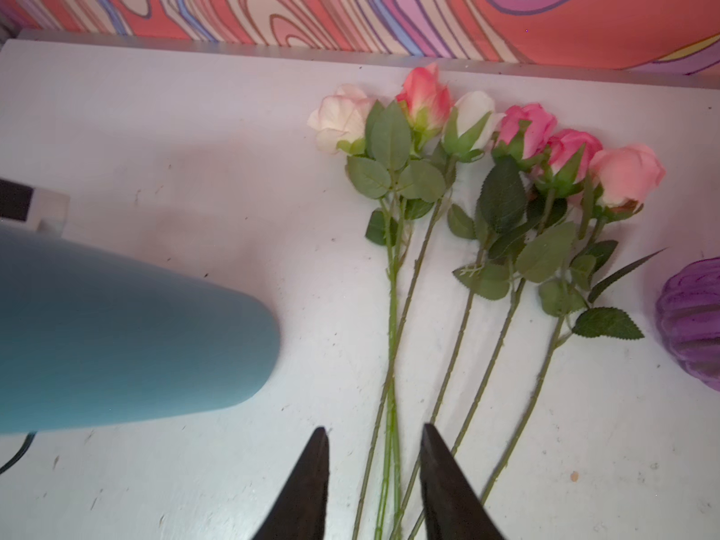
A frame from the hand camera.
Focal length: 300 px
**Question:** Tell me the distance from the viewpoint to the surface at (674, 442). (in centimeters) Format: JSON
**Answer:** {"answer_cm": 23.9}

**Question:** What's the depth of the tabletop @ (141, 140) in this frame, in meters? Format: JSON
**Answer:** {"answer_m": 0.388}

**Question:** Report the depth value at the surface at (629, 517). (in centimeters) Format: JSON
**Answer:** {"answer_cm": 23.1}

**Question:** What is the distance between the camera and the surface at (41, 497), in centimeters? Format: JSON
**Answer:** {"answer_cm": 29.0}

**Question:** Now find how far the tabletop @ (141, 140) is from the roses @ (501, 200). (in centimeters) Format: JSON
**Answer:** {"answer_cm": 43.1}

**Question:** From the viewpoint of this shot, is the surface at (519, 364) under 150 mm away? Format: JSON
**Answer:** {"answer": false}

